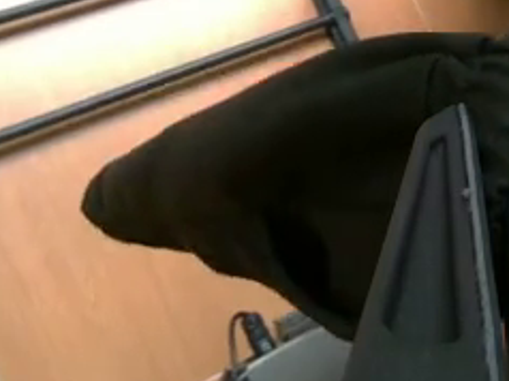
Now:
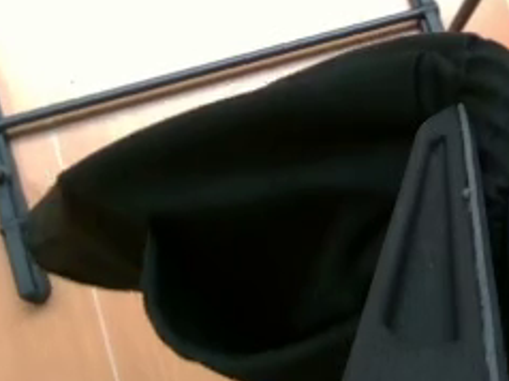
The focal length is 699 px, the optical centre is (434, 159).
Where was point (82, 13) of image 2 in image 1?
out of view
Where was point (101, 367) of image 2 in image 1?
out of view
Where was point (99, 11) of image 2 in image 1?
out of view
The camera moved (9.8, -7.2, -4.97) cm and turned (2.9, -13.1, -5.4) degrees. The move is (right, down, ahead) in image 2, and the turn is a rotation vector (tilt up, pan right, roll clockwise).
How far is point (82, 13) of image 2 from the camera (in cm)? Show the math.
In image 1: out of view, so can't triangulate
Depth by eye: about 129.0 cm
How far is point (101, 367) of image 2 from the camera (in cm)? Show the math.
In image 1: out of view, so can't triangulate
Depth by eye: about 116.3 cm
